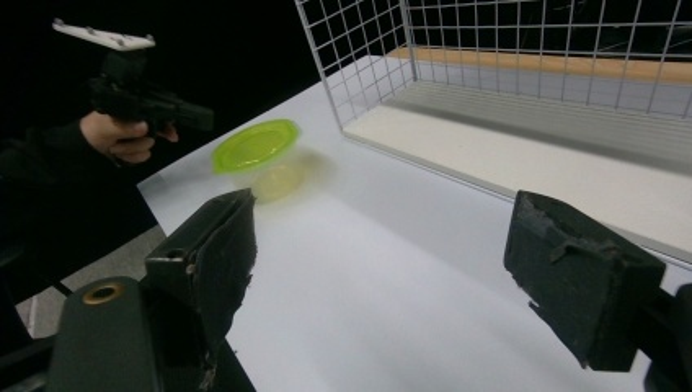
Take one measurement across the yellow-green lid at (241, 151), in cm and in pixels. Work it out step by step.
Real span ≈ 10.3 cm
Edge pixels: (212, 163), (297, 129)
Span in the image = √((297 - 212)² + (163 - 129)²) = 92 px
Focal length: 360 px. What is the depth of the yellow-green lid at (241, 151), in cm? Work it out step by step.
Distance = focal length · real span / span in the image = 360 · 10.3 / 92 = 40.3 cm
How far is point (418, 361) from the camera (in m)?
0.23
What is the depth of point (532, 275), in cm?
8.5
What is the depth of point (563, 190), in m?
0.29
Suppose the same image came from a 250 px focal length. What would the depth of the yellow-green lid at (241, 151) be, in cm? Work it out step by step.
Distance = focal length · real span / span in the image = 250 · 10.3 / 92 = 28.0 cm
